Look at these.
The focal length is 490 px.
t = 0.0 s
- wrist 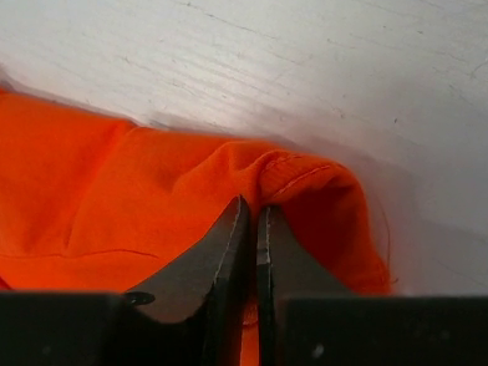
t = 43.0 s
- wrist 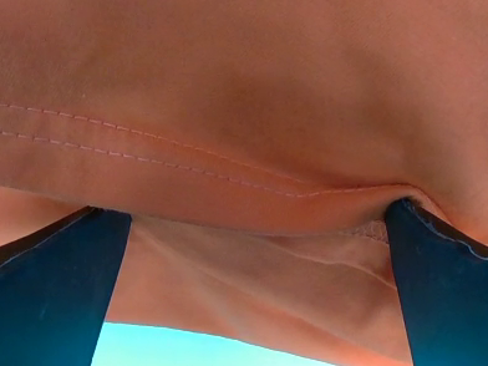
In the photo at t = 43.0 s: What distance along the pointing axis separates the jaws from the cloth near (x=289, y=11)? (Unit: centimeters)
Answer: 1.8 cm
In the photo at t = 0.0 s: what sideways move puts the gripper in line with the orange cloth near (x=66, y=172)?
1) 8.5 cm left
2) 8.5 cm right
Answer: 1
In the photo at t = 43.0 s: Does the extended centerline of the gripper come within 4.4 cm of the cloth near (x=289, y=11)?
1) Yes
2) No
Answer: 2
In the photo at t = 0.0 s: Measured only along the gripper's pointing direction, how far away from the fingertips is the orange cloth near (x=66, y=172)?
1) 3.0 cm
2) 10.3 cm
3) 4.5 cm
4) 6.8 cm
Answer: 3
